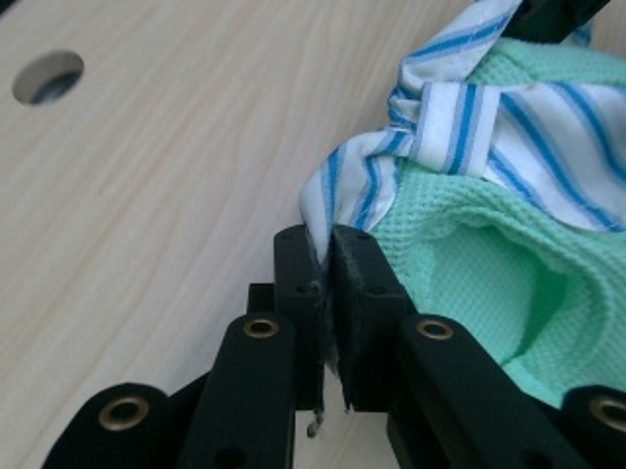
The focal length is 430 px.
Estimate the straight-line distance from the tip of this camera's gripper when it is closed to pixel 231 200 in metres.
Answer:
0.11

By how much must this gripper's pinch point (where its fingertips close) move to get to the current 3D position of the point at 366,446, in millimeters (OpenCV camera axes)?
(18, 72, 46)

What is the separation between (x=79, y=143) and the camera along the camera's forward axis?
0.785ft

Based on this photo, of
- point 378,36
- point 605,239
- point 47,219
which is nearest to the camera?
point 605,239

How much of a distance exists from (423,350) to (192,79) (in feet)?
0.79

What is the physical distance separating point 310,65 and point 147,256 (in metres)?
0.15

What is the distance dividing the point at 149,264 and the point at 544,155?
0.550 feet

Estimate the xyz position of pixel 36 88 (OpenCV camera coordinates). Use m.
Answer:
(-0.186, -0.098, 0.271)

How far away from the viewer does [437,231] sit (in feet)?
0.34

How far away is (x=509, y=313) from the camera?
116mm

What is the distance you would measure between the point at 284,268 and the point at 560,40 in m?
0.10

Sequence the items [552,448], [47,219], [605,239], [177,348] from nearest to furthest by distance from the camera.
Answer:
[552,448], [605,239], [177,348], [47,219]

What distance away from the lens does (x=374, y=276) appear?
80mm

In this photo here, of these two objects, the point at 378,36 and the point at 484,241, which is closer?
the point at 484,241

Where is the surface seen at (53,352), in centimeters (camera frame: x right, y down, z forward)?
(-11.7, 5.4, 18.3)

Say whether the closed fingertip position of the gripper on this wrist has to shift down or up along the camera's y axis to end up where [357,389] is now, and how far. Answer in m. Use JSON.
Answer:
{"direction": "down", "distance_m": 0.020}

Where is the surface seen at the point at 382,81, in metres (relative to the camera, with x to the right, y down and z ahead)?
(0.039, -0.087, 0.243)

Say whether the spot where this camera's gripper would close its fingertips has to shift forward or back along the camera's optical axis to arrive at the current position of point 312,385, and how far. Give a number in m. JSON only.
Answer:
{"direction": "back", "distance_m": 0.036}

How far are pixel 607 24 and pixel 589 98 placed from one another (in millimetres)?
196

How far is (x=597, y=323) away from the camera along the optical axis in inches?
4.09

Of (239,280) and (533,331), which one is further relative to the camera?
(239,280)

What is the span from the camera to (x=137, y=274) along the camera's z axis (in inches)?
7.79

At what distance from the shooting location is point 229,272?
0.640 ft

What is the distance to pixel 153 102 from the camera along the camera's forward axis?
9.83 inches

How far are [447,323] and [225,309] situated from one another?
131mm

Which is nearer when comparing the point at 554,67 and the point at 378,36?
the point at 554,67

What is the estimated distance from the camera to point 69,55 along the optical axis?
280 millimetres
